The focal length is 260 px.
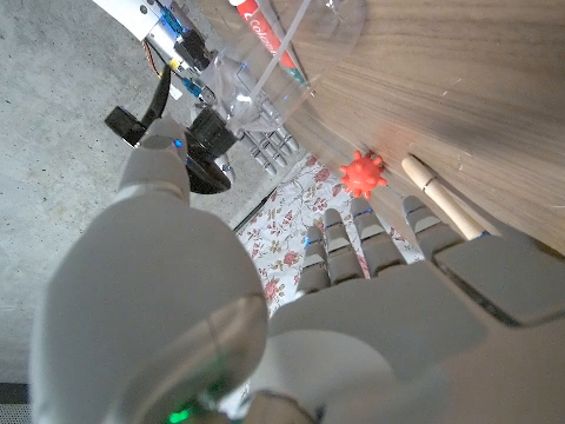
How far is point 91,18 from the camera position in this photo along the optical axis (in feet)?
2.260

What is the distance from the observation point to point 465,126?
18.2 centimetres

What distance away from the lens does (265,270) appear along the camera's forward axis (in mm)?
932

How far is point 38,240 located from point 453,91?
1198 mm

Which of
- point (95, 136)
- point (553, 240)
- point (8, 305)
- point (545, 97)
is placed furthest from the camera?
point (8, 305)

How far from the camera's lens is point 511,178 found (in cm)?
18.0

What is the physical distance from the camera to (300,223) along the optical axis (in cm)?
93.2

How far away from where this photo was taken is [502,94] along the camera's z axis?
5.53 inches

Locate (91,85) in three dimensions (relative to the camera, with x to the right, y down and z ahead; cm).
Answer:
(-53.0, -32.2, 75.5)

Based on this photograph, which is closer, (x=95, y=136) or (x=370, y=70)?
(x=370, y=70)

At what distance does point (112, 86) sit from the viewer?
775 millimetres

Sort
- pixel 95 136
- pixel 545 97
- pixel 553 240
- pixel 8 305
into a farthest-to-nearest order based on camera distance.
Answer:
1. pixel 8 305
2. pixel 95 136
3. pixel 553 240
4. pixel 545 97

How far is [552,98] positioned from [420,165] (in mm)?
154

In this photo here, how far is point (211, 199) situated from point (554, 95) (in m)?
1.045

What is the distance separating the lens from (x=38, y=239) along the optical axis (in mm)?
904

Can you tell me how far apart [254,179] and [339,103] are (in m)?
0.780

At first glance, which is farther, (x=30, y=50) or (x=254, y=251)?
(x=254, y=251)

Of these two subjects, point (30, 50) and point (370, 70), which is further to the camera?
point (30, 50)

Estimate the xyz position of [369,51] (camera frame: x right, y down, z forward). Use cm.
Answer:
(7.2, -12.2, 21.7)

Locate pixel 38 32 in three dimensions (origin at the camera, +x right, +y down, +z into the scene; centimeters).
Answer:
(-59.0, -39.9, 66.6)

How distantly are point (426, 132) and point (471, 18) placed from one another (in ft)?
0.366

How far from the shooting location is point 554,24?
10.0 cm

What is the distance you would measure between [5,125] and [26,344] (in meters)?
0.851
